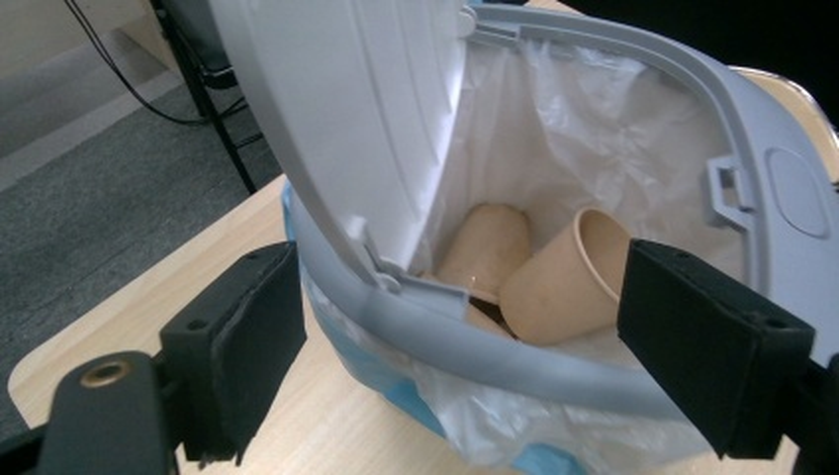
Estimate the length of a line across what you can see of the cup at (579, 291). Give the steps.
Real size ≈ 6.0 cm
Opposite edges: (541, 250), (610, 324)
Apparent size = √((610 - 541)² + (324 - 250)²) = 101 px
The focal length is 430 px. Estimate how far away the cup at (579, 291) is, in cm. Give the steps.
Depth = focal length · real size / apparent size = 430 · 6.0 / 101 = 25.5 cm
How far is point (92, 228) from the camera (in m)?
1.158
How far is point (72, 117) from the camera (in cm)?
134.7
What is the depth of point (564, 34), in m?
0.221
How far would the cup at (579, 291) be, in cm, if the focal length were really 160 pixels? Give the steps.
Depth = focal length · real size / apparent size = 160 · 6.0 / 101 = 9.5 cm
